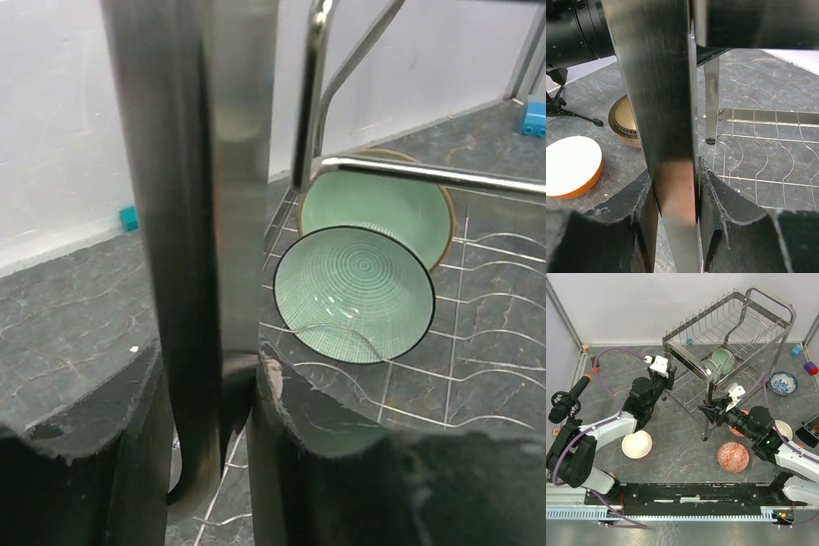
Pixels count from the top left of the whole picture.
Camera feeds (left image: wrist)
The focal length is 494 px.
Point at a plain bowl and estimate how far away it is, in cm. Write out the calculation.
Location: (392, 210)
Endpoints: (307, 192), (449, 231)
Size in pixels = √((449 − 307)² + (231 − 192)²) = 147 px
Physical size ≈ 11.5 cm
Distance = focal length × physical size / size in pixels = 494 × 11.5 / 147 = 38.6 cm
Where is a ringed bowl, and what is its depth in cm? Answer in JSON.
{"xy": [349, 293], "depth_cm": 37.1}
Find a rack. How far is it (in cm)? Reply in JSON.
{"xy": [182, 205], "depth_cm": 7.2}
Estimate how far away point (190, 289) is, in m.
0.081
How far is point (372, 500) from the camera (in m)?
0.041
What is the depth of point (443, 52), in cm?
62.3
